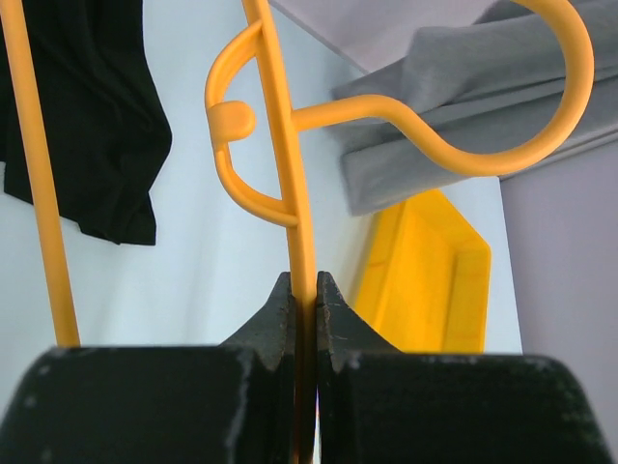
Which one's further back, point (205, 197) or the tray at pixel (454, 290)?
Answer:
The tray at pixel (454, 290)
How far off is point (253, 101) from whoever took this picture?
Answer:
Approx. 19.7 inches
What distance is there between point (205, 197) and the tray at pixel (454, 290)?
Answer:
Approx. 19.2 inches
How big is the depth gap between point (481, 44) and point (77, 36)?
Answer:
Approx. 4.6 inches
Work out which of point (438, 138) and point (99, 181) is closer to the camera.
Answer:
Point (438, 138)
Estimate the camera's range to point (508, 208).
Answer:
Approx. 38.8 inches
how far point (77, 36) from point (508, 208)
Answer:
Approx. 38.8 inches
